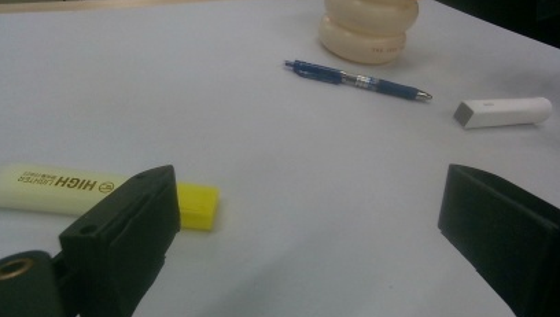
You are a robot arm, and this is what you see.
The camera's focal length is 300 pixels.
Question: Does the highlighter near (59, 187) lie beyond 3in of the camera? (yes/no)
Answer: Yes

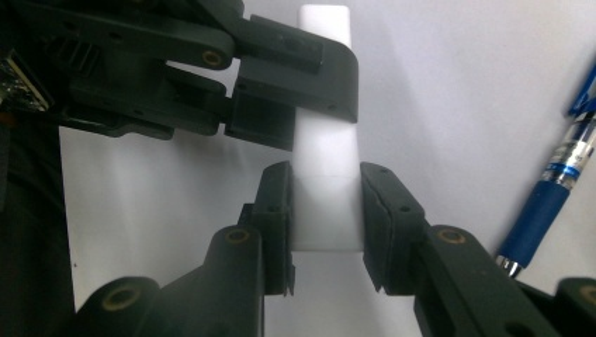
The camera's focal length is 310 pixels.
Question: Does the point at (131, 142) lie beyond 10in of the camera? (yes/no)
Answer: No

